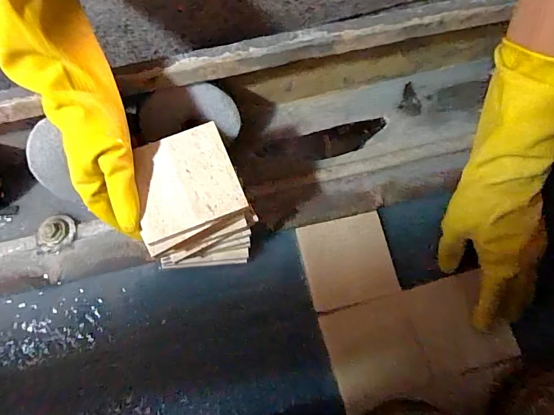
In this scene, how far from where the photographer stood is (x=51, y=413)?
392 millimetres

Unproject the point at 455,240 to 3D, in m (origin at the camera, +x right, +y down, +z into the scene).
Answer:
(0.183, 0.034, 0.416)

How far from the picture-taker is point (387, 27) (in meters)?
0.407

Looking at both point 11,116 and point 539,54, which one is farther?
point 11,116

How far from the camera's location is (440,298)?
0.449 m

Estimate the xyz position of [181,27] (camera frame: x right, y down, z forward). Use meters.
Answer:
(-0.122, -0.229, 0.487)

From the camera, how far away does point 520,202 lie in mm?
371

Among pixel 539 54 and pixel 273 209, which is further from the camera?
pixel 273 209

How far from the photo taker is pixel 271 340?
0.432m

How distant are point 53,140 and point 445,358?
0.489m

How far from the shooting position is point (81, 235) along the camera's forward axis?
452mm

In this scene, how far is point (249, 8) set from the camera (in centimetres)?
49.7

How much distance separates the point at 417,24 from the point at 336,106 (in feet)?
0.483

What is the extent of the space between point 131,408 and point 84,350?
81 millimetres

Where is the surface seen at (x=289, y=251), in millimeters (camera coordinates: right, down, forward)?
(14, 52, 460)

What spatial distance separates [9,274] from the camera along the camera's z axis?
434 millimetres

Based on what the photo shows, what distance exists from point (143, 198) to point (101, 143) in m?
0.061

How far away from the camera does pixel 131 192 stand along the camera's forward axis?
34.2cm

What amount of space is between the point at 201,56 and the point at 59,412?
1.299ft

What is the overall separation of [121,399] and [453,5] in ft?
1.762

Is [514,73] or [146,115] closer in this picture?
[514,73]

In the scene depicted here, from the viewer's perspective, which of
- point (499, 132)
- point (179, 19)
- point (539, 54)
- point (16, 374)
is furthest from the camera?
point (179, 19)

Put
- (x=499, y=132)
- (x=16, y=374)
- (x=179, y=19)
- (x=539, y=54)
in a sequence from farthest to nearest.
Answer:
(x=179, y=19) → (x=16, y=374) → (x=499, y=132) → (x=539, y=54)
